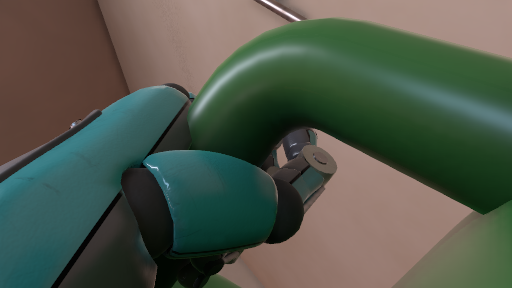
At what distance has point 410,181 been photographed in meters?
0.48

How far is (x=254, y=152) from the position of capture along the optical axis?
0.08 m

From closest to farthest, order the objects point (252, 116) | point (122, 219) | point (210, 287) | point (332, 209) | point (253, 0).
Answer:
point (122, 219) → point (252, 116) → point (210, 287) → point (253, 0) → point (332, 209)

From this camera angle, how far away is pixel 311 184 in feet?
0.28

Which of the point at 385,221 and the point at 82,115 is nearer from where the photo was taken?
the point at 385,221

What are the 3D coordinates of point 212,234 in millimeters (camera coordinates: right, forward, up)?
(-8, 61, -16)

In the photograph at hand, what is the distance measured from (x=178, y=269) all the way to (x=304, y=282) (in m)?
1.03

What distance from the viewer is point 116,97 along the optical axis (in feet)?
5.25

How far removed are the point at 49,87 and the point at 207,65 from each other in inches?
35.39

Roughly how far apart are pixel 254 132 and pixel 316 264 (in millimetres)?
893

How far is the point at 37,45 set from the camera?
1244 millimetres

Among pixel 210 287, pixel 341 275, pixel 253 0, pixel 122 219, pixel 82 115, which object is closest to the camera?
pixel 122 219

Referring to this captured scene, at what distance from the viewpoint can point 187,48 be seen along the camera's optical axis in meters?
0.86

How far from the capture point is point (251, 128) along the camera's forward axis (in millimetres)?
72

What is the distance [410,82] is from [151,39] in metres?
1.08

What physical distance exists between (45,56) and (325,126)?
1.50m

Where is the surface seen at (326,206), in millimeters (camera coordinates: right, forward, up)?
(145, 703, -129)

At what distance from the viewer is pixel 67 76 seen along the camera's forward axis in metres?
1.39

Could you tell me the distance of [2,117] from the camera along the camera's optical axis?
51.79 inches

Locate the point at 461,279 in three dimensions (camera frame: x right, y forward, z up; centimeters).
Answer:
(1.4, 2.4, -0.9)

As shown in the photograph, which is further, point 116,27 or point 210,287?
point 116,27

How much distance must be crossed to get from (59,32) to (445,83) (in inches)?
58.63

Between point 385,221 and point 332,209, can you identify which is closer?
point 385,221
